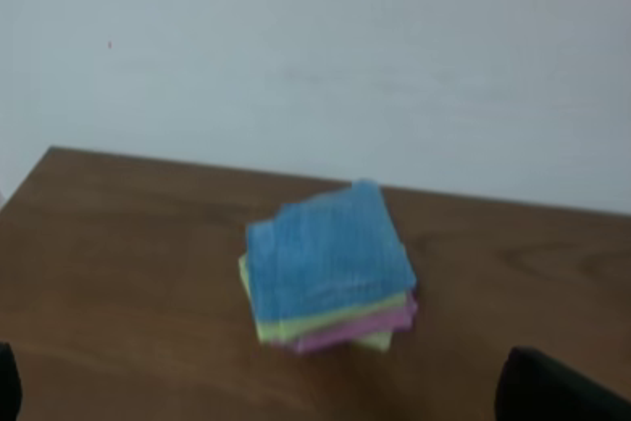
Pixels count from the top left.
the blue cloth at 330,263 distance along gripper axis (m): 0.373
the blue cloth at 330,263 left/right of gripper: right
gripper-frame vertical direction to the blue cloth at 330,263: down
